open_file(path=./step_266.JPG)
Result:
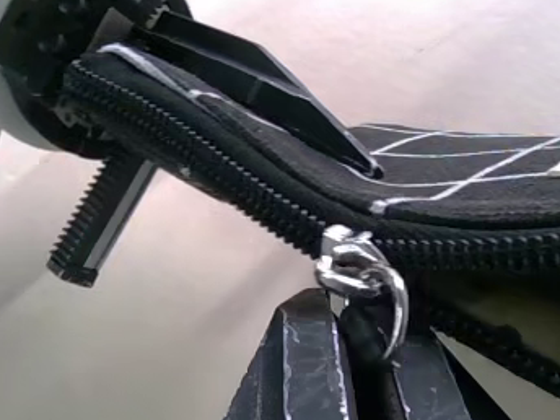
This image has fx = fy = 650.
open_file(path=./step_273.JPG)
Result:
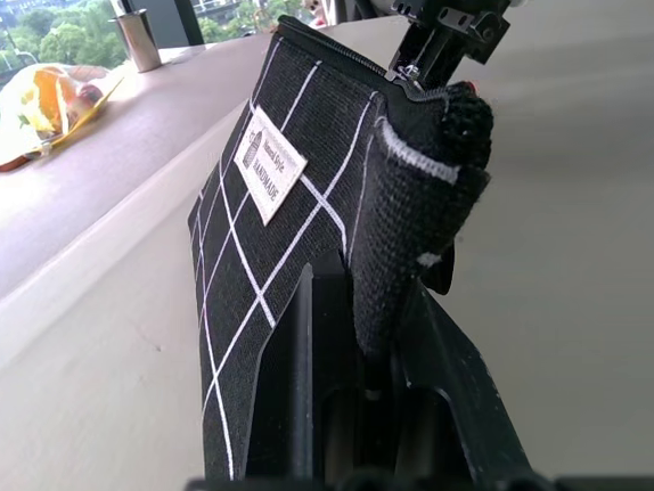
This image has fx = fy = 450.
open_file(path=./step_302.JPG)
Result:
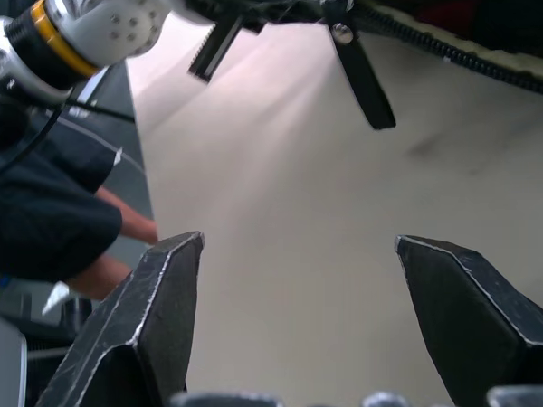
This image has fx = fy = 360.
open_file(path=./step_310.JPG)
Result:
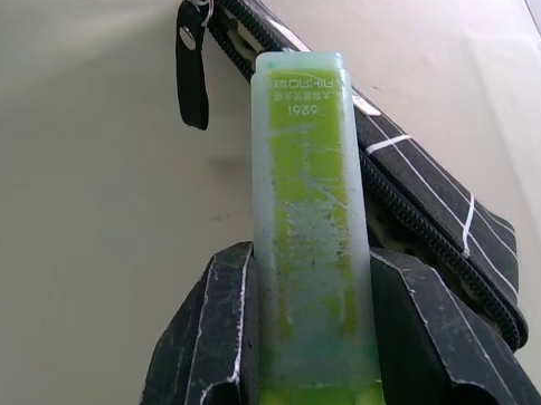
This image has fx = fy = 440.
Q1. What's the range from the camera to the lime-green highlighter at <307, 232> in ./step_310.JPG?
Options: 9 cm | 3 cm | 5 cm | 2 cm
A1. 9 cm

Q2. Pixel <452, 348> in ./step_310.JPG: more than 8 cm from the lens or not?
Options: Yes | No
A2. No

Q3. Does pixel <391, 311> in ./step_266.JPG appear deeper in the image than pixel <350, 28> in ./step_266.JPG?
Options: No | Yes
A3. No

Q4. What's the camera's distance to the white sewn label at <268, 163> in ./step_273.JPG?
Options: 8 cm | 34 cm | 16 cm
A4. 16 cm

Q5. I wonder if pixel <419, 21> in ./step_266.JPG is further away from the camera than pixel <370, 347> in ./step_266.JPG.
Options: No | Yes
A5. Yes

